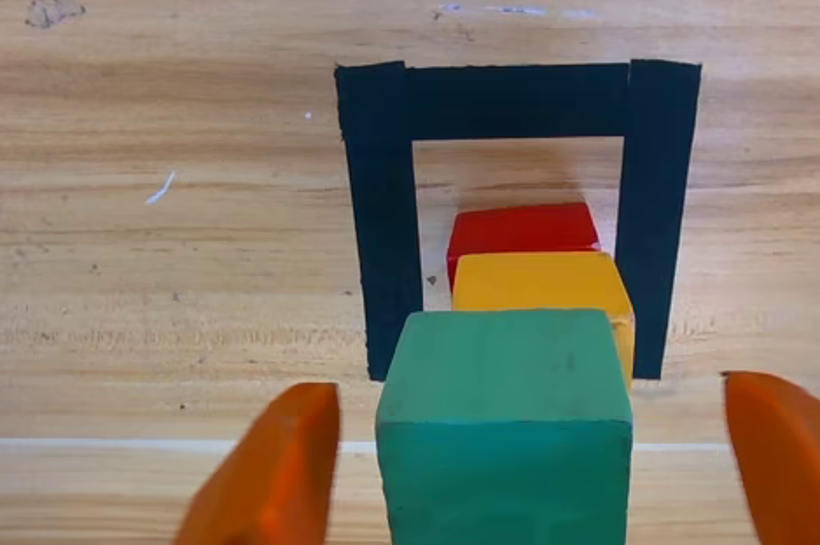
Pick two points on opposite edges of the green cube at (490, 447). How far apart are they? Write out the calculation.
Physical size ≈ 4.1 cm
Edges: (378, 451), (632, 443)
Size in the image = sqrt((632 - 378)^2 + (451 - 443)^2) = 254 px
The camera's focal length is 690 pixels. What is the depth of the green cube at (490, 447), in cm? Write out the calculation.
Depth = focal length * physical size / size in the image = 690 * 4.1 / 254 = 11.1 cm
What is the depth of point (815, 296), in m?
0.22
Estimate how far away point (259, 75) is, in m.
0.19
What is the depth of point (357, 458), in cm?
26.1
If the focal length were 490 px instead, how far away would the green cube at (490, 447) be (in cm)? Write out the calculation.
Depth = focal length * physical size / size in the image = 490 * 4.1 / 254 = 7.9 cm
